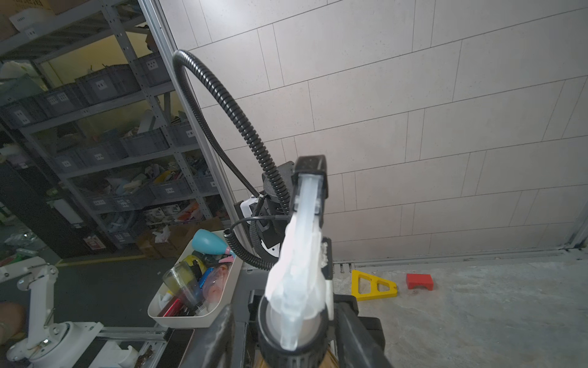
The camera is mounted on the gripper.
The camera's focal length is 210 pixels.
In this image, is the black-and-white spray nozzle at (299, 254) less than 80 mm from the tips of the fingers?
yes

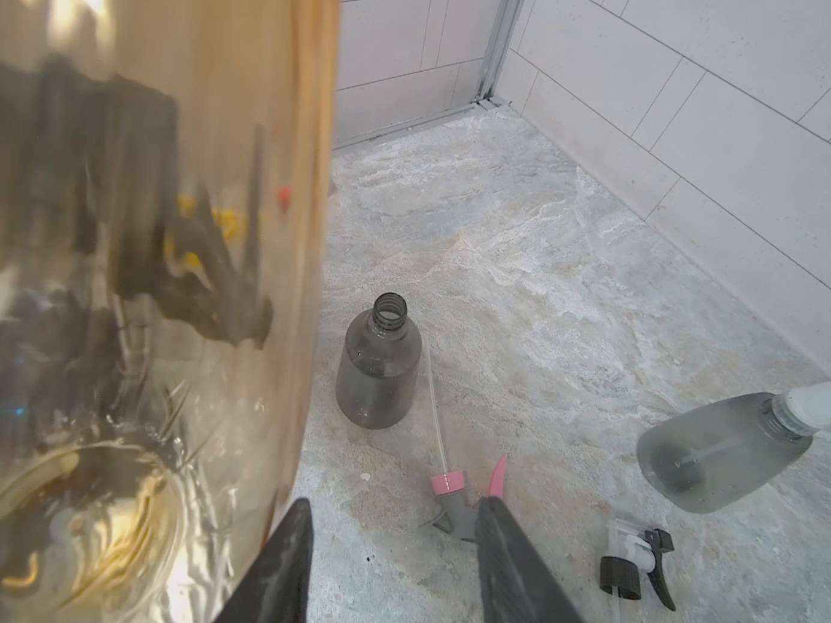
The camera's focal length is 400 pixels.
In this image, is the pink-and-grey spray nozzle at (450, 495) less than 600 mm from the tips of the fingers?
yes

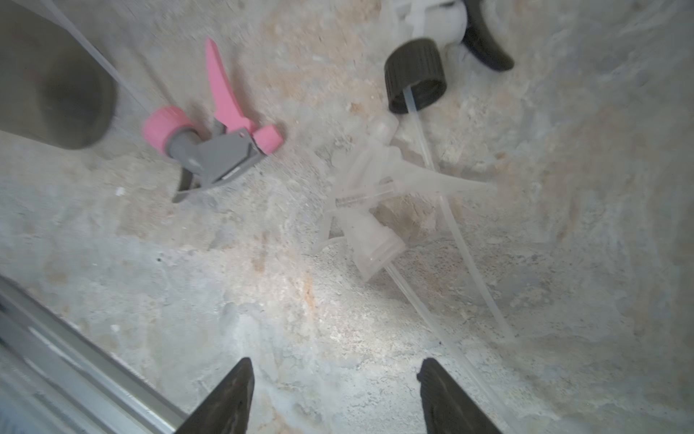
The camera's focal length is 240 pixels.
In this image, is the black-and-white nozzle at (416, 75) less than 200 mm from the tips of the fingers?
yes

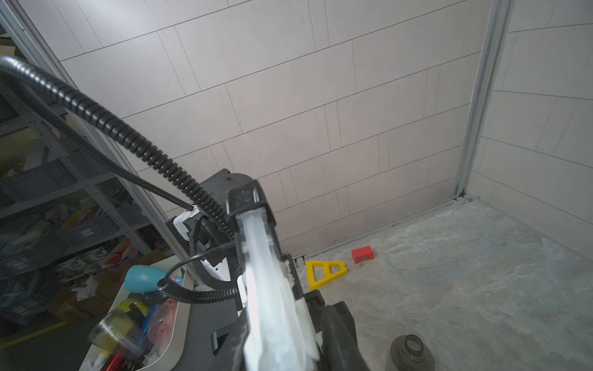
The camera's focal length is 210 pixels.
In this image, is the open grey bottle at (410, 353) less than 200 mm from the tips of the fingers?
no

